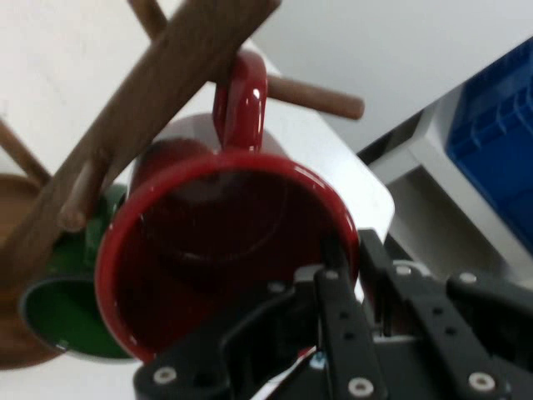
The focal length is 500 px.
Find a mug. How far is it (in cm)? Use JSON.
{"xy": [215, 221], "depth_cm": 25.3}
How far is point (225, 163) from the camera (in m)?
0.166
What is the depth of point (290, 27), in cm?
103.4
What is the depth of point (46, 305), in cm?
31.9
